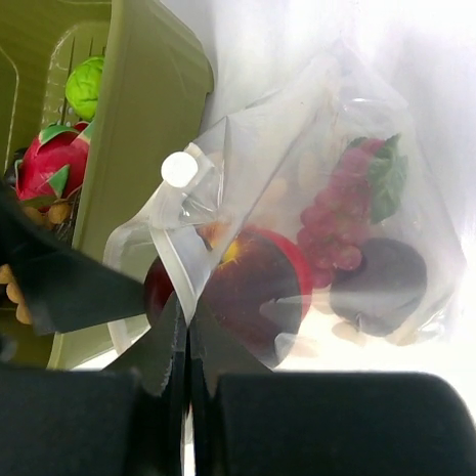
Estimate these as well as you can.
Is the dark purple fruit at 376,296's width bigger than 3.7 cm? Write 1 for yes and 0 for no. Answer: 1
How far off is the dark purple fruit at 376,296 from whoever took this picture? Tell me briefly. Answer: In this image, the depth of the dark purple fruit at 376,296 is roughly 0.291 m.
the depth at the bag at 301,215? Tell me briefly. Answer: The bag at 301,215 has a depth from the camera of 0.304 m.
